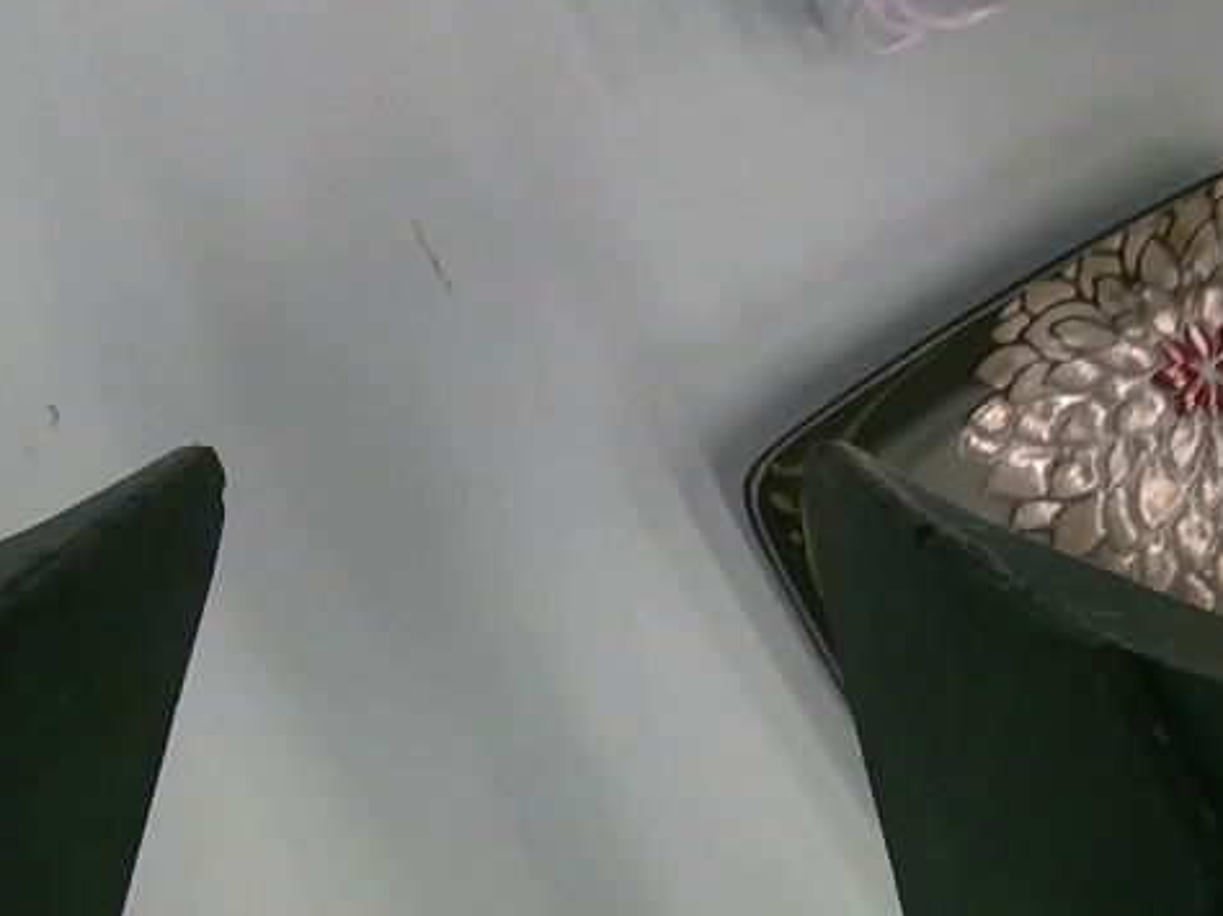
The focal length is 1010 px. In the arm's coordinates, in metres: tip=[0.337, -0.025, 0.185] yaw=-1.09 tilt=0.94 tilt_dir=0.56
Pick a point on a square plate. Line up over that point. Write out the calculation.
Square plate: at (1128, 408)
Where the gripper would land: (578, 435)
Error right in the picture ≈ 0.169 m
Error up in the picture ≈ 0.008 m
Picture right, in the arm's axes = (cos(yaw), sin(yaw)) = (cos(-1.09), sin(-1.09)) = (0.462, -0.887)
Picture up, in the arm's axes = (-sin(yaw), cos(yaw)) = (0.887, 0.462)
Move = error right × picture right + error up × picture up = 0.169 × (0.462, -0.887) + 0.008 × (0.887, 0.462) = (0.085, -0.146) m
Goal = tip + move = (0.337, -0.025) + (0.085, -0.146) = (0.422, -0.171) m
Distance to move = √(0.085² + (-0.146)²) = 0.169 m
Already lined up (within 0.02 m)? 0.169 ≥ 0.02, so no
